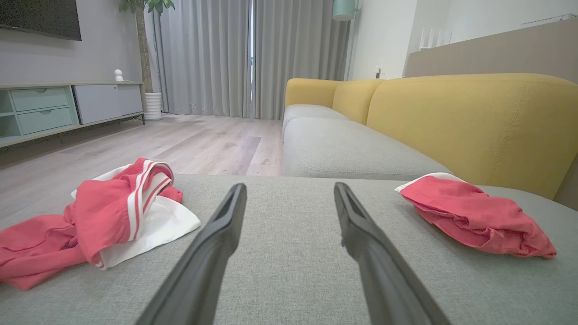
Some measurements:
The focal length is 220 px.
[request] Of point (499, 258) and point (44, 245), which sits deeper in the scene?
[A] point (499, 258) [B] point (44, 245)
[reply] [A]
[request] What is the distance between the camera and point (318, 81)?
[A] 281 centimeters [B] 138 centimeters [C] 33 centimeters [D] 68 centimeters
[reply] [A]
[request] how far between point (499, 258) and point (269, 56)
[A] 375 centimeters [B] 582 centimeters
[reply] [A]
